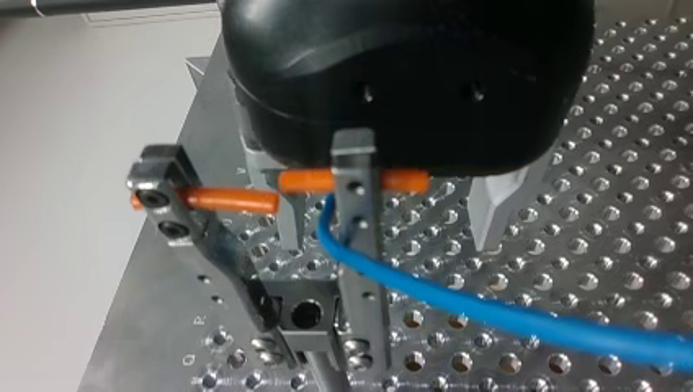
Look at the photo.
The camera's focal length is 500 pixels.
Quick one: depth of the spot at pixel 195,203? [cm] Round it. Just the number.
7

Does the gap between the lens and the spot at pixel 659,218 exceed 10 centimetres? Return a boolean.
true

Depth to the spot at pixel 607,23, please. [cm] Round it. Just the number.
36

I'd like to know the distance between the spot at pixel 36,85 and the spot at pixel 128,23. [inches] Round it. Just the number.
16

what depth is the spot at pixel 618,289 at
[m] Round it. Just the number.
0.23

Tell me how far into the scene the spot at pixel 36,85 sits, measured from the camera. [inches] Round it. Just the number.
67

